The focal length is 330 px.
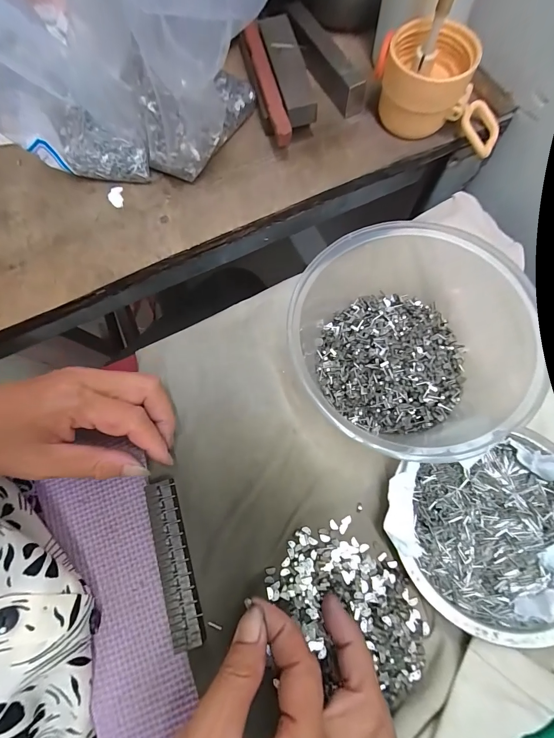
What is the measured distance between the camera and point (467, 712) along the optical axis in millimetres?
173

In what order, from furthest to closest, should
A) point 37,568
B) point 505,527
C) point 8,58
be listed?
1. point 8,58
2. point 505,527
3. point 37,568

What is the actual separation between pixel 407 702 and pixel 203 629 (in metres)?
0.121

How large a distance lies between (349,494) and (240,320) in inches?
6.19

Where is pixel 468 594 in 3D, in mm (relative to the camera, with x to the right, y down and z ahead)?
(117, 138, 200)

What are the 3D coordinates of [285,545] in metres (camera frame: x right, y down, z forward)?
(0.006, 0.116, 0.215)

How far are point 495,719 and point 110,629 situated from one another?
0.737ft

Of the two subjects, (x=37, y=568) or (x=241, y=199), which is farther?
(x=241, y=199)

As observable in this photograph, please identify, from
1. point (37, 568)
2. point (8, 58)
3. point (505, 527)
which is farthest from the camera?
point (8, 58)

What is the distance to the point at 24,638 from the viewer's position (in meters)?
0.176

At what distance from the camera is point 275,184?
271 millimetres

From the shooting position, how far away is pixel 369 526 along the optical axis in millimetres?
216

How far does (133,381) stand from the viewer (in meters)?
0.208

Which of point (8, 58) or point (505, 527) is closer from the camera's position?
point (505, 527)

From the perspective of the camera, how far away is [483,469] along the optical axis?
0.218 meters

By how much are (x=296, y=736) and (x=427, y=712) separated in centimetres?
8.9

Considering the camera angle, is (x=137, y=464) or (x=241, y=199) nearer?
(x=137, y=464)

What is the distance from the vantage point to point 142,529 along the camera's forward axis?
0.226m

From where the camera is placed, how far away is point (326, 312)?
251 millimetres

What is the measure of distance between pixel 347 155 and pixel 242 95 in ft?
0.338

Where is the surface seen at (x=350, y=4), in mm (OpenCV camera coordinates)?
(64, -314, 281)

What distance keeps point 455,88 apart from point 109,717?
472 millimetres

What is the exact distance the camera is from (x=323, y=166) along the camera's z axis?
0.895ft
